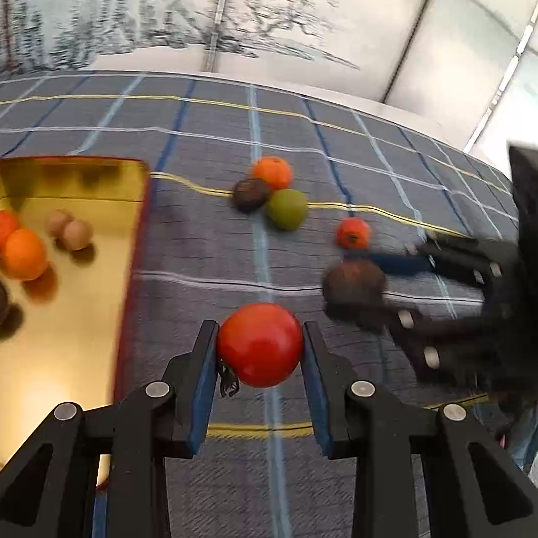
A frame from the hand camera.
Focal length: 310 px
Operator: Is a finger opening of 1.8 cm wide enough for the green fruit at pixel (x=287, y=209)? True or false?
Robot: false
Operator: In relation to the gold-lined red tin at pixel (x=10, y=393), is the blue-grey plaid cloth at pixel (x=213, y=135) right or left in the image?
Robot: right
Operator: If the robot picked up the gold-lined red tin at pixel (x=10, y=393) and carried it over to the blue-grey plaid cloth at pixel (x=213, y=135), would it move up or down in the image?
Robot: up
